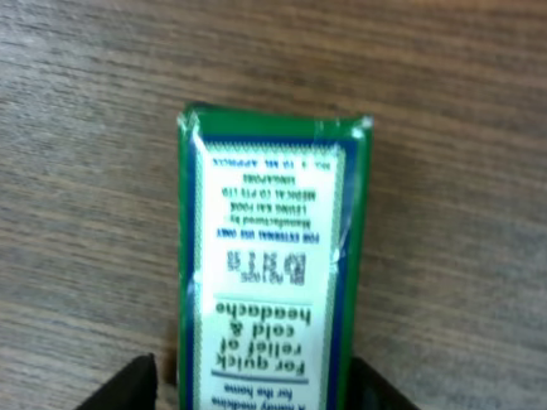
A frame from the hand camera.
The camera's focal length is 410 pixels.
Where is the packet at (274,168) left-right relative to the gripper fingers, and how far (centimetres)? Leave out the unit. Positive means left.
-0.4
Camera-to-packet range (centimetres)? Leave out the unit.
6.5
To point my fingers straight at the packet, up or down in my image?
up
